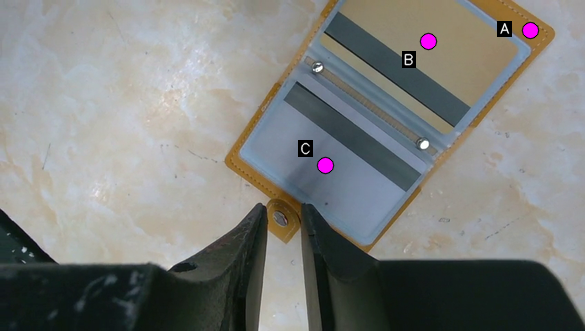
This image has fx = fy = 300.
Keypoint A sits 156 millimeters from the gripper's fingertips.
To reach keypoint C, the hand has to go right.
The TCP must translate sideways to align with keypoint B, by 74 millimeters right.
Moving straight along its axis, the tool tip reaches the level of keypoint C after 30 millimeters.
